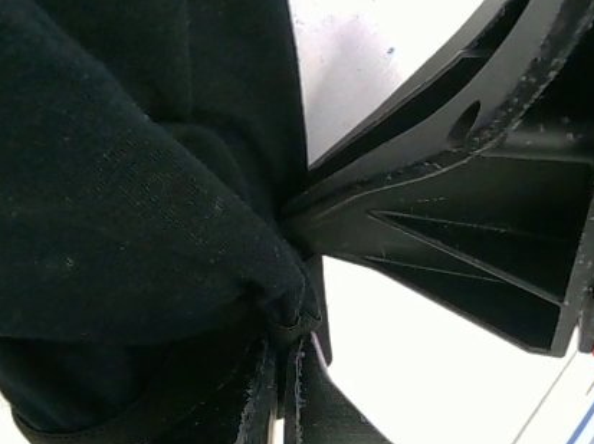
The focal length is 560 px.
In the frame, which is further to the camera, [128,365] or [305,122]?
[305,122]

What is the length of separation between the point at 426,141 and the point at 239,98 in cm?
5.3

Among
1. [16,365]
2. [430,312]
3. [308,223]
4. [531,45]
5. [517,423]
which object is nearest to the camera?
[531,45]

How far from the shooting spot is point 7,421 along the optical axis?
0.137 metres

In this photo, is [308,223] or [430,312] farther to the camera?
[430,312]

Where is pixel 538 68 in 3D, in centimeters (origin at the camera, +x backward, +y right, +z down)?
(-7.3, 3.2, -2.0)

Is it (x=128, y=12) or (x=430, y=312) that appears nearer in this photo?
(x=128, y=12)

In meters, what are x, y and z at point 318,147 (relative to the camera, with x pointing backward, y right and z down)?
(-0.169, 0.007, -0.022)

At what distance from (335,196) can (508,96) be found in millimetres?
57

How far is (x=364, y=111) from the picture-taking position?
0.175m

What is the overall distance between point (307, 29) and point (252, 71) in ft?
0.085

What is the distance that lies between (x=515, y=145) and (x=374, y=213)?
45 millimetres

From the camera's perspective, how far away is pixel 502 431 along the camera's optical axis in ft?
1.016

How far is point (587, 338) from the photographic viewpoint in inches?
4.43

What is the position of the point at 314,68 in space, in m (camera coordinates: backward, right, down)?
(-0.159, 0.005, -0.043)

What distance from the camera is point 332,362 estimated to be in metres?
0.205

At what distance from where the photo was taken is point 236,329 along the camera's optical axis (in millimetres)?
138

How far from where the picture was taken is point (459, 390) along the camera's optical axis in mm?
265

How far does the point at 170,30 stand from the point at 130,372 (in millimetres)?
76

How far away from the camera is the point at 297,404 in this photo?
0.093m

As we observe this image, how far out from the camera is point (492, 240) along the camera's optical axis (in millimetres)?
118

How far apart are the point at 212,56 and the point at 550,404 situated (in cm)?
30.3

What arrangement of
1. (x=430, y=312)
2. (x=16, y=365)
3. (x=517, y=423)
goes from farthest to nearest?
1. (x=517, y=423)
2. (x=430, y=312)
3. (x=16, y=365)
